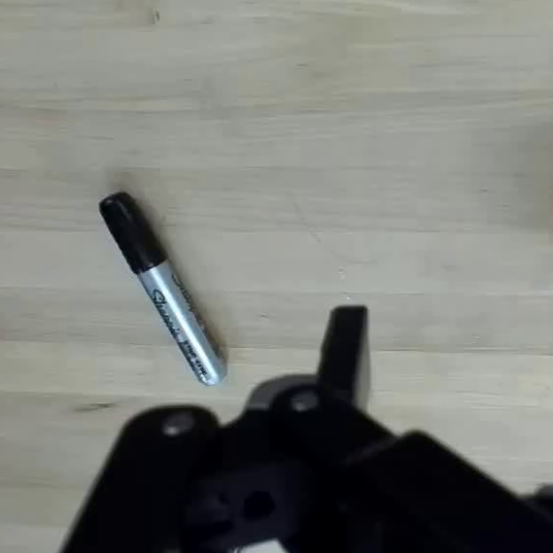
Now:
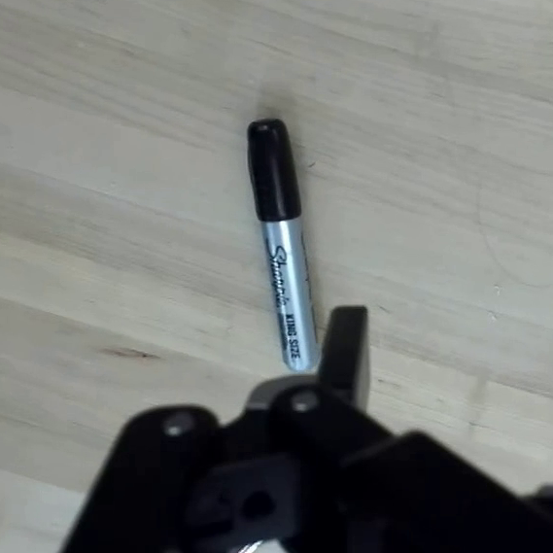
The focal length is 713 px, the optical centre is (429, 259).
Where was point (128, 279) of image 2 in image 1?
[70, 348]
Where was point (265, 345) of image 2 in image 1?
[187, 371]
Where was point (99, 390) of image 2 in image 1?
[84, 442]
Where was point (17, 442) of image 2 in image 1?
[42, 501]
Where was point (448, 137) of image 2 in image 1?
[253, 164]
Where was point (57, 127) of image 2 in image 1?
out of view
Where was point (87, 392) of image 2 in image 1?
[76, 446]
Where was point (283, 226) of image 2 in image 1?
[154, 273]
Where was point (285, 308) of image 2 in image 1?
[180, 337]
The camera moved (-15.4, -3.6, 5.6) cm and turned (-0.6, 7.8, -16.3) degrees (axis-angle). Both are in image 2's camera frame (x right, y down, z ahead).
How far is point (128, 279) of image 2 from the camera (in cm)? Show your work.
Same point in image 1: (70, 348)
Lens distortion: small
With the camera's turn undone = (70, 348) rotated by (0.6, -7.8, 16.3) degrees = (-71, 220)
Disparity in x = -71 - 128 = -199 px
Pixels from centre = -71 - 429 = -500 px
Depth = (focal length * move right - pixels from centre * move ahead) / disparity = (713 * (-15.4) - (-500) * 5.6) / (-199) = (-10980.2 - (-2800)) / (-199) = -8180.2 / (-199) = 41.1 cm
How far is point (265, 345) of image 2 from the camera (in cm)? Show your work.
Same point in image 1: (187, 371)
Lens distortion: small
With the camera's turn undone = (187, 371) rotated by (0.6, -7.8, 16.3) degrees = (52, 279)
Disparity in x = 52 - 265 = -213 px
Pixels from centre = 52 - 429 = -377 px
Depth = (focal length * move right - pixels from centre * move ahead) / disparity = (713 * (-15.4) - (-377) * 5.6) / (-213) = (-10980.2 - (-2111.2)) / (-213) = -8869 / (-213) = 41.6 cm
